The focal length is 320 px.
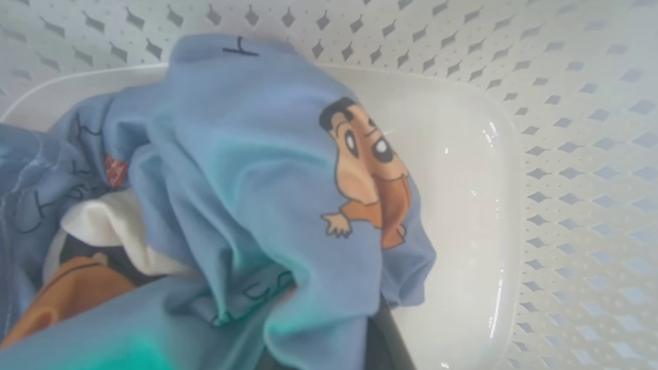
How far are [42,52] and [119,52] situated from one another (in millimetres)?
26

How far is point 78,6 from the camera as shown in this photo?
0.369 feet

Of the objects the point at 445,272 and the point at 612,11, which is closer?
the point at 612,11

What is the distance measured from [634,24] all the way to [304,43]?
0.390 feet

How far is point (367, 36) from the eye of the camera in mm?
140

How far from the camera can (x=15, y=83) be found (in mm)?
127

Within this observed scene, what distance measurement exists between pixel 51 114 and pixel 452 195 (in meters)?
0.20

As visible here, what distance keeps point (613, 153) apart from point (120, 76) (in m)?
0.21

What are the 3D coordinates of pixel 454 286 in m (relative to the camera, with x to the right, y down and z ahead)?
(0.072, 0.058, 0.168)

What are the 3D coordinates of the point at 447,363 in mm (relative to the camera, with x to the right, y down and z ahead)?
(67, 100, 160)

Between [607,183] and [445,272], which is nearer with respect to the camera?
[607,183]

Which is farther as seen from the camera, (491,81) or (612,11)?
(491,81)

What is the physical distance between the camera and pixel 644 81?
0.10 m

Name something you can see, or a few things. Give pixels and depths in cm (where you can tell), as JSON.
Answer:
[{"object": "perforated basket wall", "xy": [608, 166], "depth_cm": 11.9}, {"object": "clothes", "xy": [242, 166]}]

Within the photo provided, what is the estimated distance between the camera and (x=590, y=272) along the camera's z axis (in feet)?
0.41

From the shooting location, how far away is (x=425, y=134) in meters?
0.17

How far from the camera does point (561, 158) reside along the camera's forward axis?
13.7 cm

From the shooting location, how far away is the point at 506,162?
16.0 centimetres
